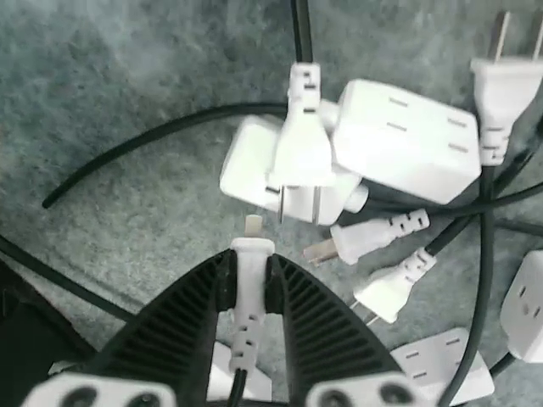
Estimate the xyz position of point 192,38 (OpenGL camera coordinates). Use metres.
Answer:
(-0.031, 0.059, -0.138)

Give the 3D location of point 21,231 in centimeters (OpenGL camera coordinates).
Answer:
(-12.3, -1.3, -18.3)

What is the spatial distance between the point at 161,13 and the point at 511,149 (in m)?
0.142

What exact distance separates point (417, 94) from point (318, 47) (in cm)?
4.1

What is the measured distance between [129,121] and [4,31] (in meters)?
0.053

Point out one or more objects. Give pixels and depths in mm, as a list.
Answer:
- white plug [252, 293]: 130 mm

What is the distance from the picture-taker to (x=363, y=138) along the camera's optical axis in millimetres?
125

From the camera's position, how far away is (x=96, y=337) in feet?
0.720

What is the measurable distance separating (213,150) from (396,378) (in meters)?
0.112

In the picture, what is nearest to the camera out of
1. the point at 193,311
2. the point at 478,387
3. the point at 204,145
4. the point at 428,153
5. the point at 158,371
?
the point at 158,371

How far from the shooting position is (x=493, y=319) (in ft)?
0.656

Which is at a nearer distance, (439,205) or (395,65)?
(395,65)

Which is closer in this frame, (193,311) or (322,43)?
(193,311)

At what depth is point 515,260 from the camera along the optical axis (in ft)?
0.594

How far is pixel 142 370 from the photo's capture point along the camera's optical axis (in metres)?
0.081

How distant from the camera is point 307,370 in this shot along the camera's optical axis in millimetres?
86

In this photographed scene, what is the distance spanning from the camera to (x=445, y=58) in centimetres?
13.8

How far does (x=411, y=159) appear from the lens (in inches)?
5.01
